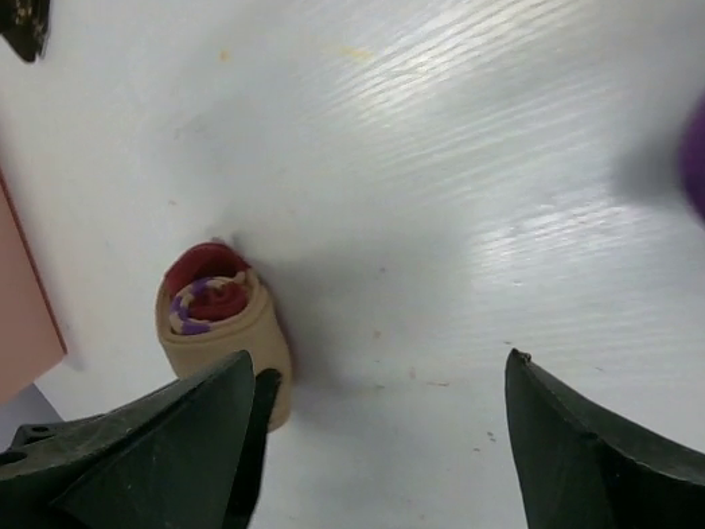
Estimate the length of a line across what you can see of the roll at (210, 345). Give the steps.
True span ~ 6.1 cm
Edge pixels: (168, 360), (279, 323)
Span in pixels = sqrt((279 - 168)**2 + (360 - 323)**2) = 117 px
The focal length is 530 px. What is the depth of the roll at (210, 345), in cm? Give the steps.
Distance from the camera = focal length * true span / span in pixels = 530 * 6.1 / 117 = 27.6 cm
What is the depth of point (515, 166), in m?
0.19
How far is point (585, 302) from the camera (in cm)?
20.4
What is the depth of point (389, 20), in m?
0.19
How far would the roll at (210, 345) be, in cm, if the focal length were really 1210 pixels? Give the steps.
Distance from the camera = focal length * true span / span in pixels = 1210 * 6.1 / 117 = 63.1 cm
